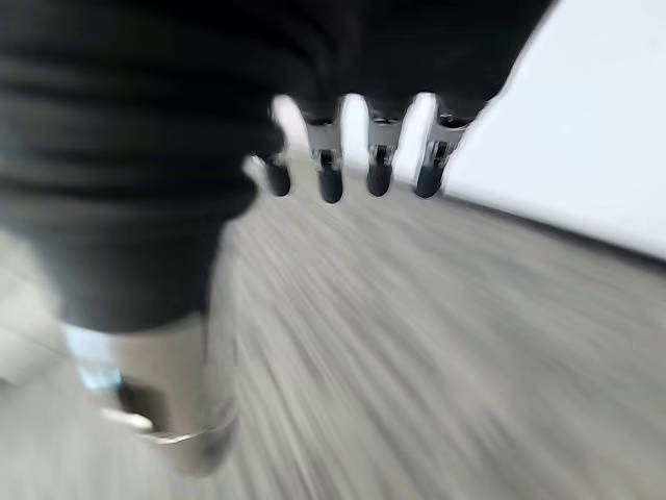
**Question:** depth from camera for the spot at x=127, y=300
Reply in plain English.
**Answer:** Estimated at 8.1 centimetres.

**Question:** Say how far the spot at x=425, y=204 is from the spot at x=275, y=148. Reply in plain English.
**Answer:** 96.6 centimetres

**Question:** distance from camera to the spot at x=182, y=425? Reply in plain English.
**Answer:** That's 13.5 centimetres.

